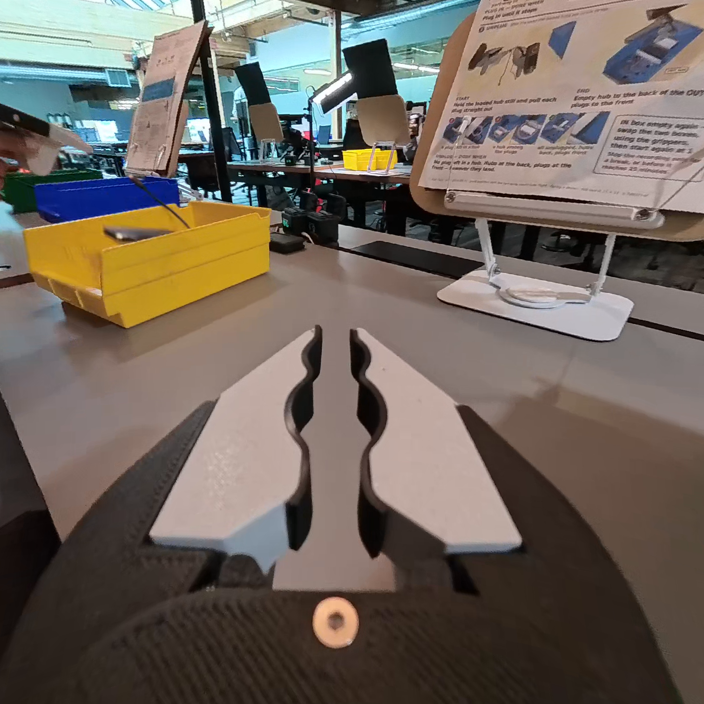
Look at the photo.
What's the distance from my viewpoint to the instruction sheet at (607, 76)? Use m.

Maybe 0.382 meters.

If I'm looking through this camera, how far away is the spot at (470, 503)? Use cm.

About 7.0 centimeters.

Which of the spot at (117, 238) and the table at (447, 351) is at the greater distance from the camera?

the spot at (117, 238)

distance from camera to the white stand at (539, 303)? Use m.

Close to 0.516 meters.

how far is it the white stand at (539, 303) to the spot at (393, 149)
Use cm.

They're about 188.9 centimeters apart.

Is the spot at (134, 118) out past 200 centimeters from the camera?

Nope

